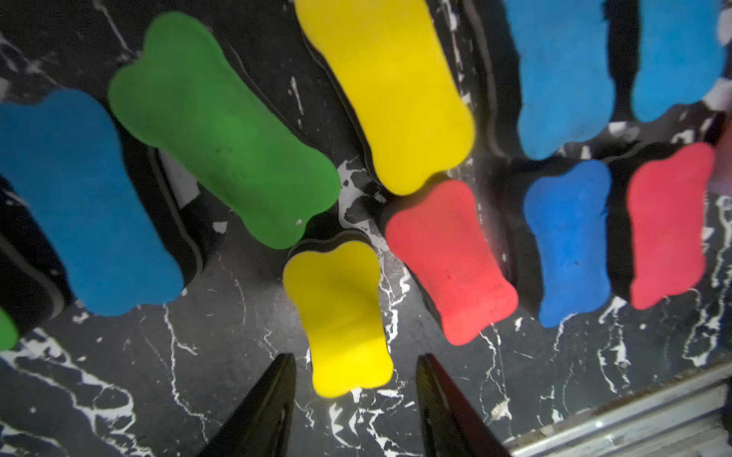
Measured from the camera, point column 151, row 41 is 7 cm away.
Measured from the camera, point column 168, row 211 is 10 cm away.
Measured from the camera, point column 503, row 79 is 9 cm away.
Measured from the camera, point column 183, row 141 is 8 cm away.
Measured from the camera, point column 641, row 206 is 11 cm away.
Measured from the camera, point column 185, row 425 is 14 cm away.
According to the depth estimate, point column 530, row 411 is 17 cm from the camera.
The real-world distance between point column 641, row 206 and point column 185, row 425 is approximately 24 cm.
